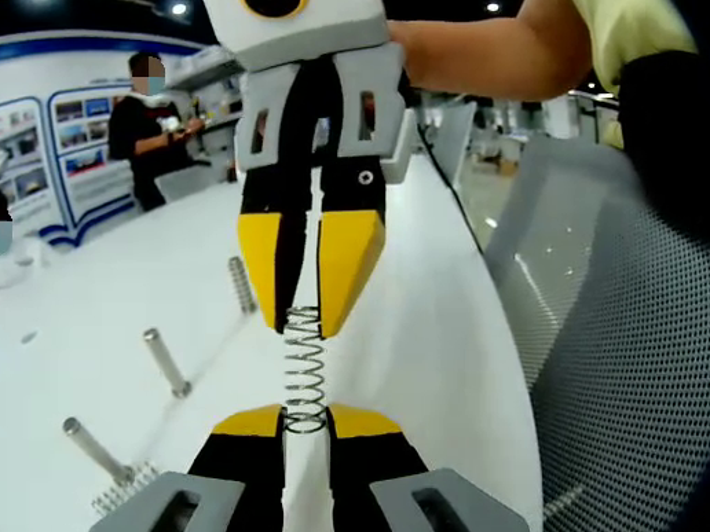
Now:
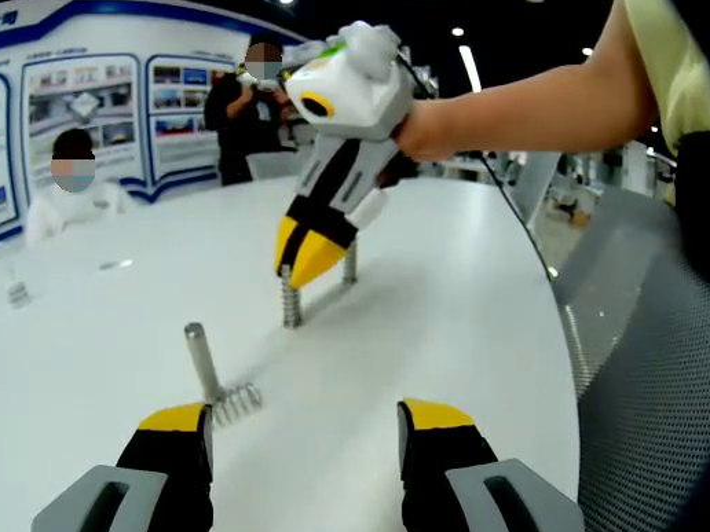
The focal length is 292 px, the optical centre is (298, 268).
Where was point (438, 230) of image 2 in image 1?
hidden
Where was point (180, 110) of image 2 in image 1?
[88, 145]
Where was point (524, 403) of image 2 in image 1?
[470, 422]
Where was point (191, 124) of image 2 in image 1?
[101, 156]
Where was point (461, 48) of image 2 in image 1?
hidden
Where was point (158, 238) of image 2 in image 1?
[73, 293]
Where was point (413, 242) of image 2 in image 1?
hidden
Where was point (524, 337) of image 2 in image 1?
[461, 332]
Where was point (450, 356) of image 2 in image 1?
[370, 382]
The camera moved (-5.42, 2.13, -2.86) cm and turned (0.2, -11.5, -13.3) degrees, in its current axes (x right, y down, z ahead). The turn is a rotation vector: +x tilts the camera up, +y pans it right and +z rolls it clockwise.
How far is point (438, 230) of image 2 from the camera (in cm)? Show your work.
Same point in image 1: hidden, so can't triangulate
Depth ≈ 50.7 cm
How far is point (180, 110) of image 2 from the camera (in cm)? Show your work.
Same point in image 1: (88, 145)
Lens distortion: too large to triangulate
Depth ≈ 206.2 cm
